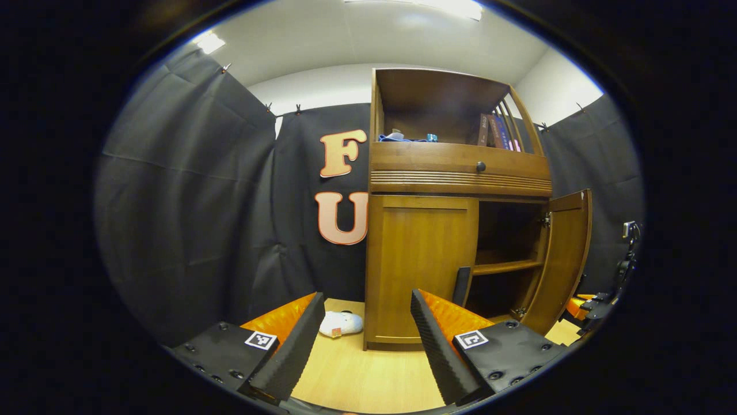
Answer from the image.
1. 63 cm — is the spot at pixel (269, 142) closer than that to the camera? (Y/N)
N
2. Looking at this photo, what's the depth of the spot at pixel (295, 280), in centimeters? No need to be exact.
~98 cm
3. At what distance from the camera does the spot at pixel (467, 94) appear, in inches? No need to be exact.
~25 in
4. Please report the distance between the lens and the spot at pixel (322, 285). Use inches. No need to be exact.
~41 in
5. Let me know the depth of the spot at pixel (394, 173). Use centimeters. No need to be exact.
~44 cm
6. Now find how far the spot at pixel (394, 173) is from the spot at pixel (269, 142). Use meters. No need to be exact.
~1.02 m
